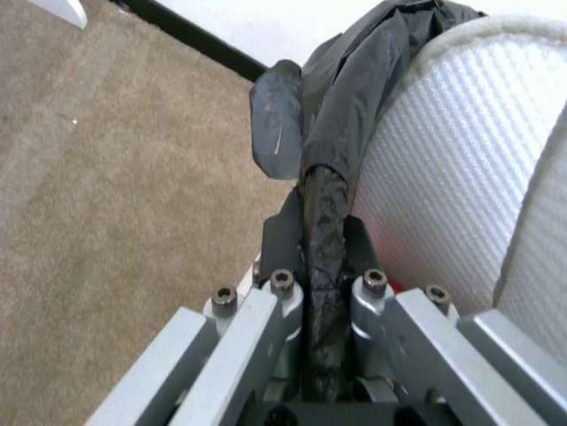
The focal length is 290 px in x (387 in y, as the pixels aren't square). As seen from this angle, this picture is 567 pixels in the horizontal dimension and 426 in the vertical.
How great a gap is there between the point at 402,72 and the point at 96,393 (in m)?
0.480

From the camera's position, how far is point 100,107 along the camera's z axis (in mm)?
581

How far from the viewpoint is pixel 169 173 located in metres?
0.591

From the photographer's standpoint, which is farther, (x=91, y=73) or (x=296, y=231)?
(x=91, y=73)

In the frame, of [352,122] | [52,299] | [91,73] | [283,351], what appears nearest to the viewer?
[283,351]

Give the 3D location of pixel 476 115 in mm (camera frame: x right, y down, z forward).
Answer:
(84, -32, 123)

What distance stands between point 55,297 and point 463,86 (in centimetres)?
53.2

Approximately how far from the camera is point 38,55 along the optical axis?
566 millimetres

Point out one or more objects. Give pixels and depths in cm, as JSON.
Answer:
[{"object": "black liner", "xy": [348, 100], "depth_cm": 10.9}]

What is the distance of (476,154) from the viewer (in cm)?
12.9

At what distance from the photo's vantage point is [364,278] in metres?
0.090

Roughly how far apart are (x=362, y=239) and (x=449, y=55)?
7.0 centimetres

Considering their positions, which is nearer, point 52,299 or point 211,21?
point 52,299

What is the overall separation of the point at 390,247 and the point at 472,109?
6.6cm

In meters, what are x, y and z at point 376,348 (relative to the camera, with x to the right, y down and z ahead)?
(0.029, 0.031, 0.088)

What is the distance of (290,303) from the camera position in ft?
0.289

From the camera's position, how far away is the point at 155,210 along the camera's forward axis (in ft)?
1.788

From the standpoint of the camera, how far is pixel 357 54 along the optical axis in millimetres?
116
